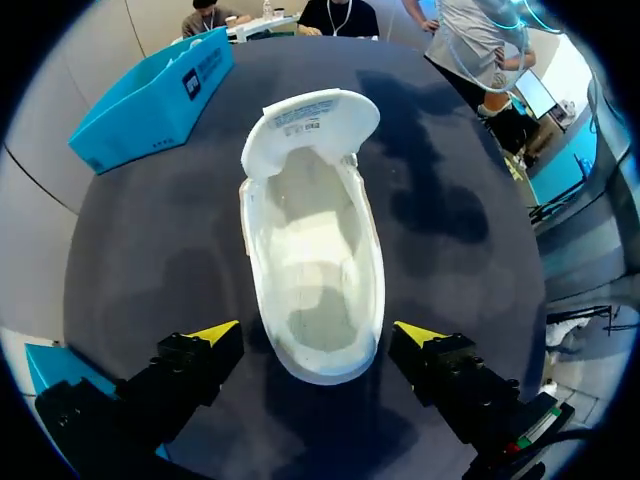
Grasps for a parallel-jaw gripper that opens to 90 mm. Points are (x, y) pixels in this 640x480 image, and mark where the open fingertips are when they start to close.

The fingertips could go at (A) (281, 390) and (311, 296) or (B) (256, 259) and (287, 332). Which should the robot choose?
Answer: A

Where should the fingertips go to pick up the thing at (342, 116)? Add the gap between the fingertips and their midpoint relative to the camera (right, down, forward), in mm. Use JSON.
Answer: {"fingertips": [[246, 276], [283, 264]], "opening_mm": 26, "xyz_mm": [-36, 17, 138]}

